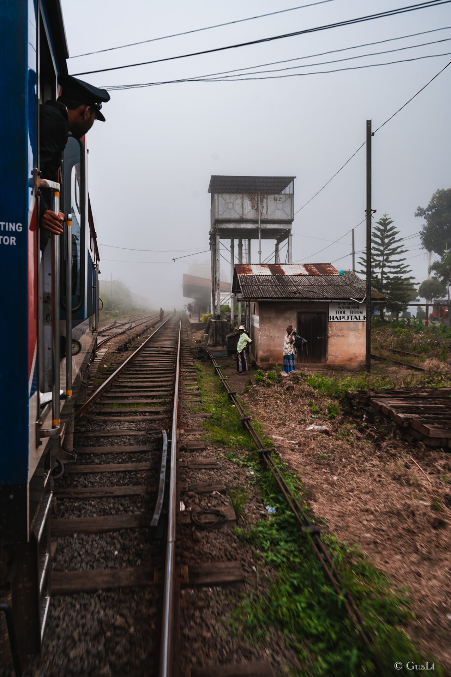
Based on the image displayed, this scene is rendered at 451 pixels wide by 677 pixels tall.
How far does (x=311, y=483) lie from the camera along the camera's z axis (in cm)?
480

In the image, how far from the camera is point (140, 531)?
3.48m

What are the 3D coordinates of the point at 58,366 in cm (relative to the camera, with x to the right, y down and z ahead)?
(-95, 16, 212)

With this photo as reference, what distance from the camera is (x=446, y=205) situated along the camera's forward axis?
52.2m

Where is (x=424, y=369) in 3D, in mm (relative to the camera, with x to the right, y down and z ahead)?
(6929, 1076, 13008)

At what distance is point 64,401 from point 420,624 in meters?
3.05

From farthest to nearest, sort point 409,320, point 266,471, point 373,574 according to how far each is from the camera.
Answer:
point 409,320, point 266,471, point 373,574

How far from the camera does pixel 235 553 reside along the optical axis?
328cm

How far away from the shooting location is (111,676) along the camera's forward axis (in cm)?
212

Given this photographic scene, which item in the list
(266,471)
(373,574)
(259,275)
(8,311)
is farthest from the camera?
(259,275)

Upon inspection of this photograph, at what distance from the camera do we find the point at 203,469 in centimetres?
494

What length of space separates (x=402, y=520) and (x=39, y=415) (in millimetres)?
3793

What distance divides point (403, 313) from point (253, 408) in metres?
31.9

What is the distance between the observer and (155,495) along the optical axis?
412 cm

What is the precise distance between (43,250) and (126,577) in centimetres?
248

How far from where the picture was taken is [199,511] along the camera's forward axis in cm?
383

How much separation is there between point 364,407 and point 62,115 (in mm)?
6837

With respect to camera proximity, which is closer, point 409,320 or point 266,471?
point 266,471

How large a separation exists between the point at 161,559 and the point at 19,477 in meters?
1.85

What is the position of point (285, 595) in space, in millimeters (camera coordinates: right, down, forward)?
(449, 1921, 2785)

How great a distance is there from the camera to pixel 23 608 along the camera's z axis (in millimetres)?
2010

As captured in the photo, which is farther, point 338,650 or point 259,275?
point 259,275

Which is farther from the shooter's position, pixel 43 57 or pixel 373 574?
pixel 373 574
